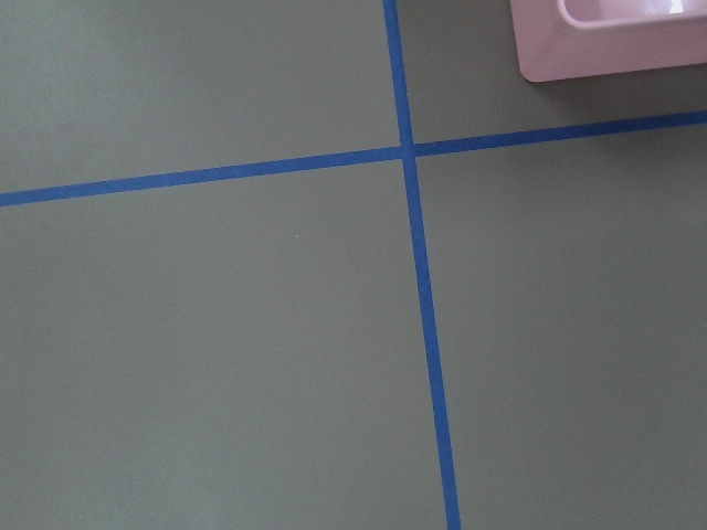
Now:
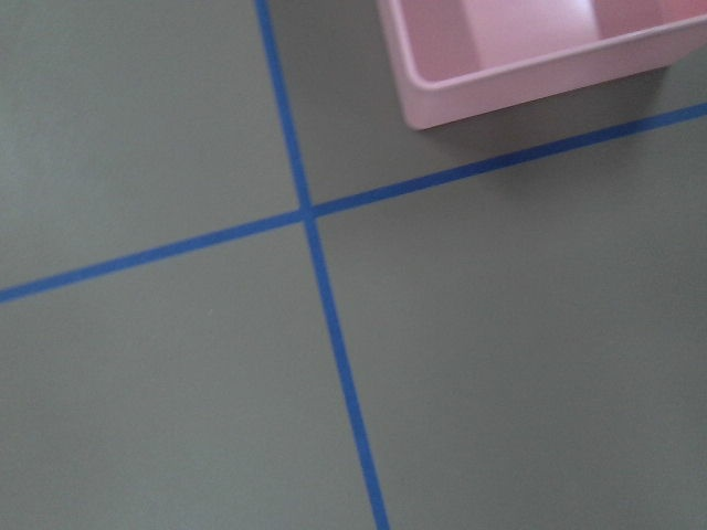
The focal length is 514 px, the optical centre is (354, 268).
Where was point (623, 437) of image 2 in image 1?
out of view
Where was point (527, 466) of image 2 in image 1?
[678, 395]
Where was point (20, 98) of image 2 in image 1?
out of view
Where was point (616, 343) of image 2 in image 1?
out of view
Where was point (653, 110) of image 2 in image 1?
out of view
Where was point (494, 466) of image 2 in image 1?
[645, 386]
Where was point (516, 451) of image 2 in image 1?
[671, 377]
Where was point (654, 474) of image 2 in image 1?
out of view
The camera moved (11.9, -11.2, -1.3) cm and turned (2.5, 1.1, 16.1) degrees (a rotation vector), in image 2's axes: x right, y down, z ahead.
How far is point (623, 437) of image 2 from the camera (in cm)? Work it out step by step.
In image 1: out of view, so can't triangulate
Depth by eye ≈ 39.6 cm
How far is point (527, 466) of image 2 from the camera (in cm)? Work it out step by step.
In image 1: (678, 395)
Lens distortion: small
Without the rotation = (678, 395) rotated by (-2.5, -1.1, -16.1) degrees = (692, 323)
Parallax in x = 692 - 527 = 165 px
Pixels from centre = 692 - 354 = 338 px
Depth = (focal length · move right - pixels from centre · move ahead) / parallax = (514 · 11.9 - 338 · (-1.3)) / 165 = (6116.6 - (-439.4)) / 165 = 6556 / 165 = 39.7 cm
